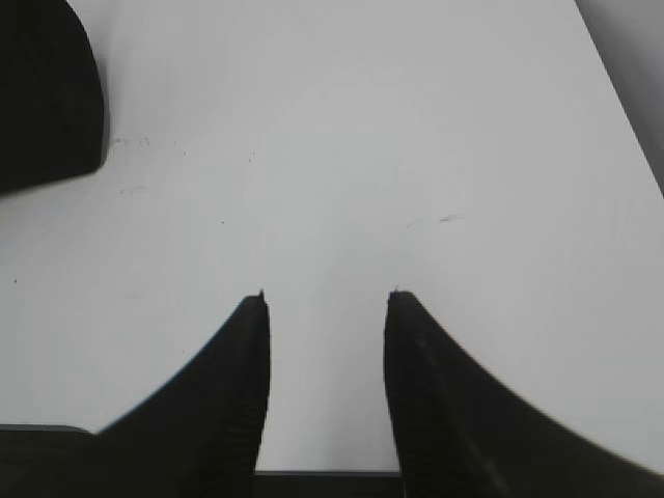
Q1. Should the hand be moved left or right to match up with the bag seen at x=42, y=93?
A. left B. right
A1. A.

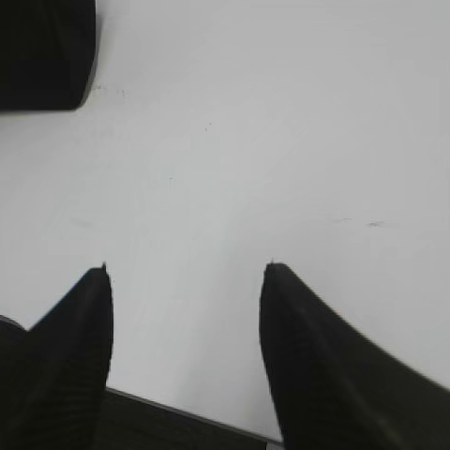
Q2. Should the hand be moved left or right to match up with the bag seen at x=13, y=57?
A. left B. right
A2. A.

